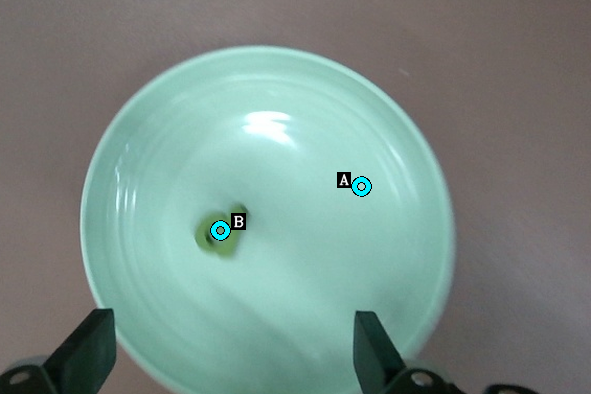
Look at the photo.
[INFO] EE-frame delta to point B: left 1.3 cm, up 2.7 cm, forward 7.3 cm
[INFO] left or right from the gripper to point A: right
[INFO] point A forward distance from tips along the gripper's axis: 6.3 cm
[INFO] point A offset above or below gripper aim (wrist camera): up 5.3 cm
